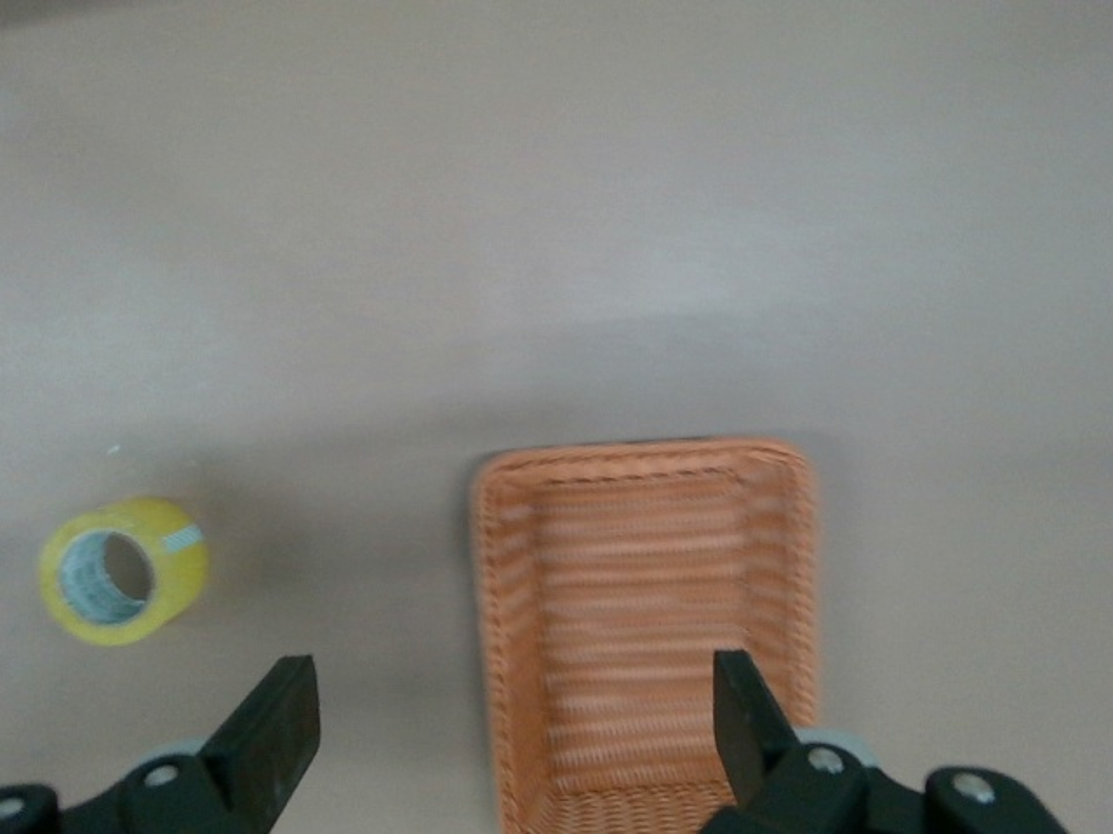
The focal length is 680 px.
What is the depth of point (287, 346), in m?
0.539
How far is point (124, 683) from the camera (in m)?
0.578
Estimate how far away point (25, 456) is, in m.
0.560
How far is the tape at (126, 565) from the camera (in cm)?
53.2
